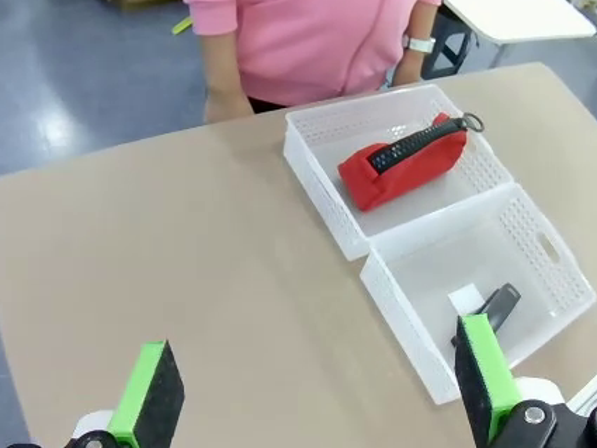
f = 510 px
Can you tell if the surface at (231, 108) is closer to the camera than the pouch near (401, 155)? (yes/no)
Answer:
No
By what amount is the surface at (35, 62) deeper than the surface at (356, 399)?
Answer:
53.3 inches
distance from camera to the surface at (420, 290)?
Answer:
26.2 inches
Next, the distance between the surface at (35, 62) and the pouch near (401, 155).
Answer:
74.5 inches
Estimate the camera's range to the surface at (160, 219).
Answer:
24.7 inches
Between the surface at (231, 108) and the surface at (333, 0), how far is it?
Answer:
10.0 inches
